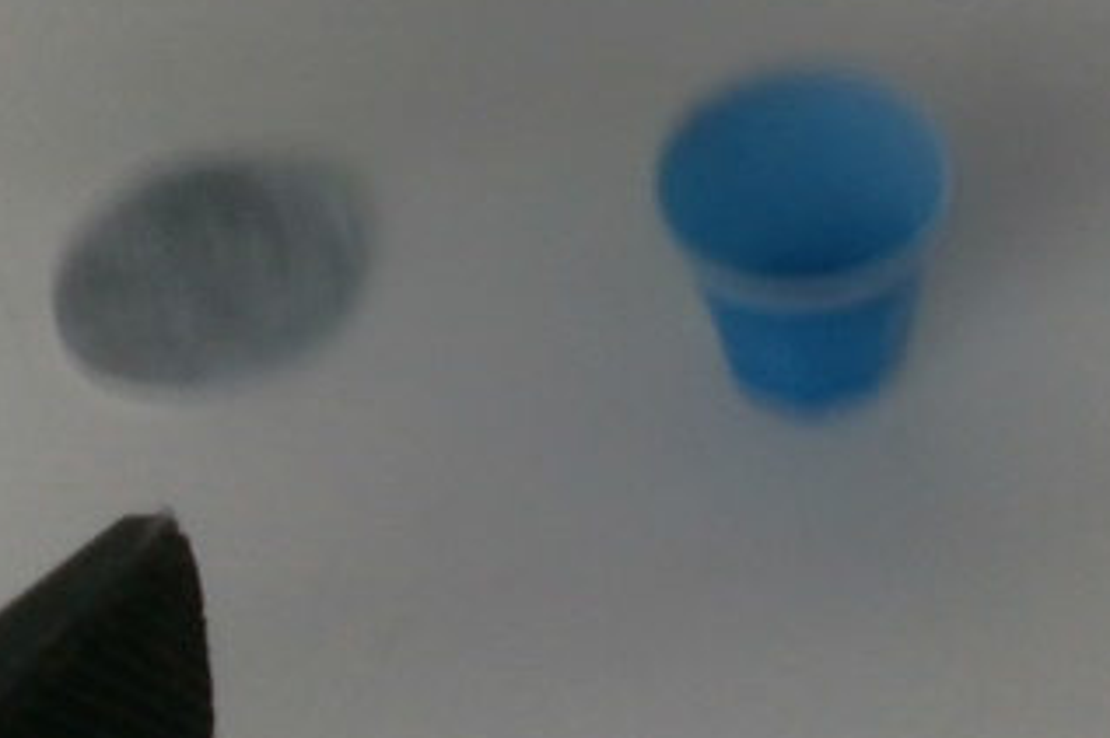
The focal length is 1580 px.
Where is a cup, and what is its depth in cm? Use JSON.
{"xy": [803, 236], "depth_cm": 40.7}
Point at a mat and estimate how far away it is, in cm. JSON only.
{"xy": [211, 267], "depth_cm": 46.8}
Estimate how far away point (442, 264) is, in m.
0.45
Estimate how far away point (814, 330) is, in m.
0.38
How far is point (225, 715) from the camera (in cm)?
38.7
